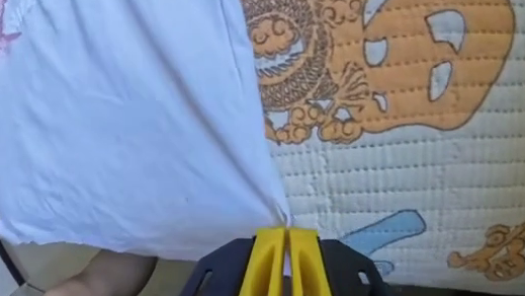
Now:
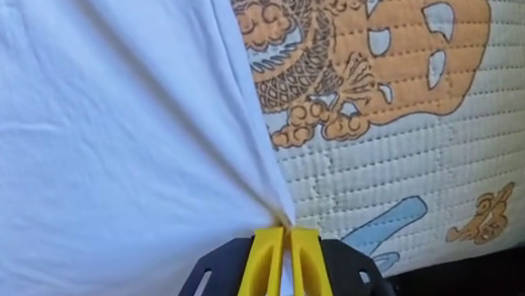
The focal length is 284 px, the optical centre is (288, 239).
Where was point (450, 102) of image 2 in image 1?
[456, 117]
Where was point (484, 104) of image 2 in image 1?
[500, 124]
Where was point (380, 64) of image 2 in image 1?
[376, 74]
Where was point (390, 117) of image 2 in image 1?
[385, 125]
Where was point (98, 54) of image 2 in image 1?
[152, 54]
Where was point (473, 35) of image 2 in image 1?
[490, 46]
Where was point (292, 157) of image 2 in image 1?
[292, 153]
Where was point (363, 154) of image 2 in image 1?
[357, 159]
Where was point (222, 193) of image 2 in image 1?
[231, 173]
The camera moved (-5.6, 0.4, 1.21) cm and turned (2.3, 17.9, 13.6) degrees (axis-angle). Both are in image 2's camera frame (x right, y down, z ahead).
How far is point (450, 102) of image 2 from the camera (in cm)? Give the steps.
Match in image 1: (456, 117)
Lens distortion: too large to triangulate
Estimated depth ≈ 12.0 cm
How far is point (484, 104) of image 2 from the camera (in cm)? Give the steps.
Match in image 1: (500, 124)
Lens distortion: too large to triangulate
Estimated depth ≈ 12.1 cm
